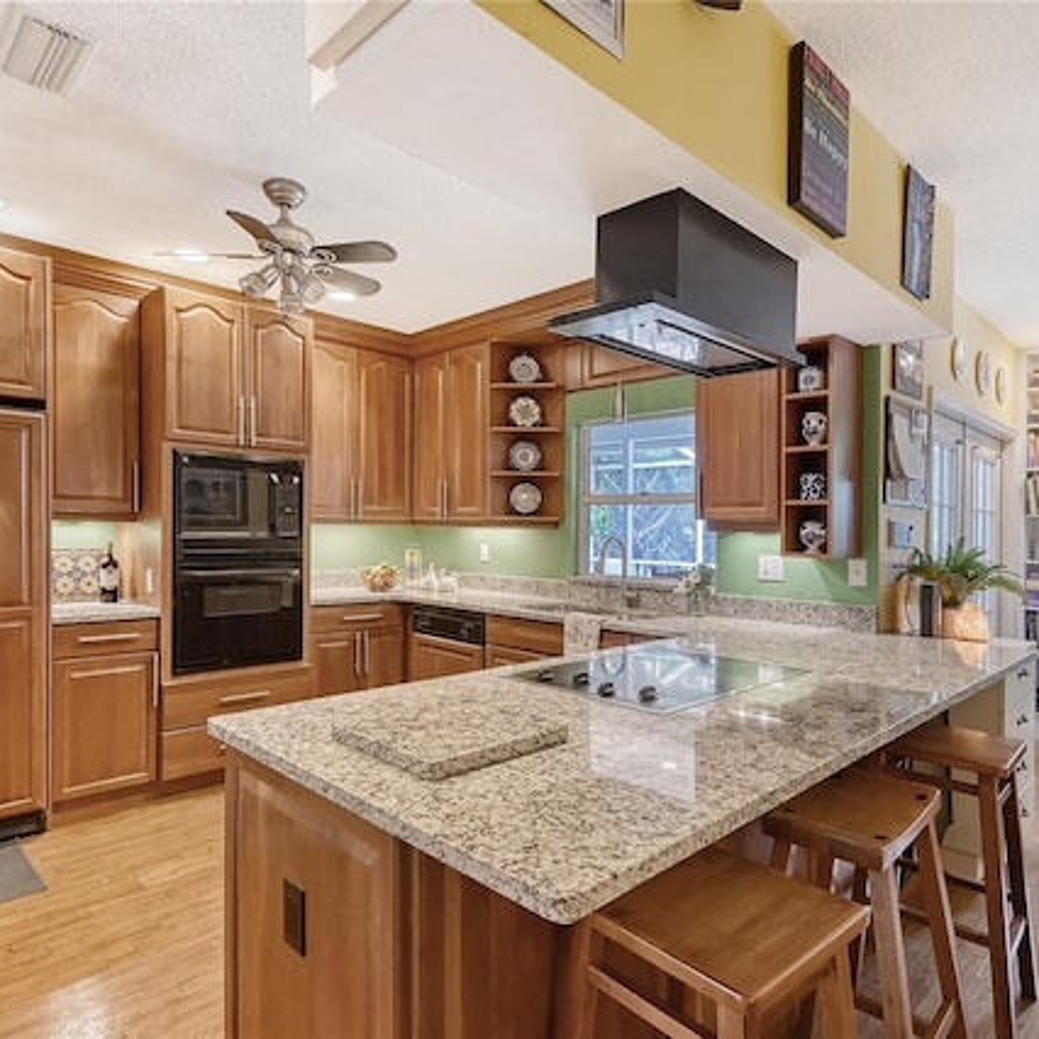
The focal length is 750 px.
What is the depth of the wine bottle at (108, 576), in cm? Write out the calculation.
Edge pixels: (110, 542), (110, 603)
Real size ~ 30.7 cm
Apparent size = 603 - 542 = 61 px
Depth = focal length * real size / apparent size = 750 * 30.7 / 61 = 377.5 cm
